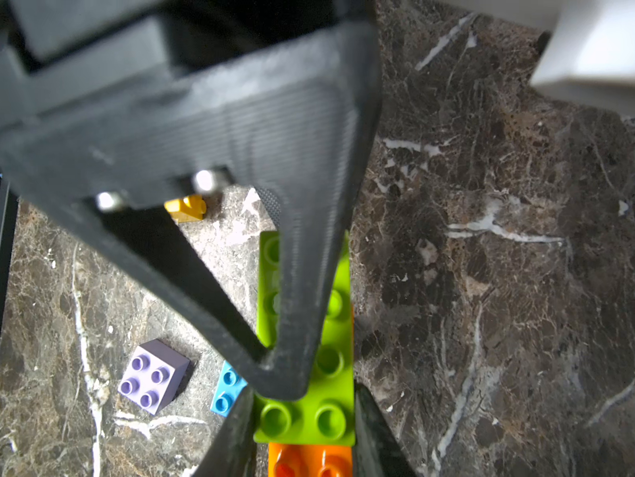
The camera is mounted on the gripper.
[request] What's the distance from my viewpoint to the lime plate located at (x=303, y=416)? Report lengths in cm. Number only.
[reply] 8.1
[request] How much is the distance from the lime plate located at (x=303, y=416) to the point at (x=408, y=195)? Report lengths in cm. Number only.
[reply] 15.3
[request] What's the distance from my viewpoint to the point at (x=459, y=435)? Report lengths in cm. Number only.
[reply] 17.6
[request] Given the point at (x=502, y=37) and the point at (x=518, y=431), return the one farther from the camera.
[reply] point at (x=502, y=37)
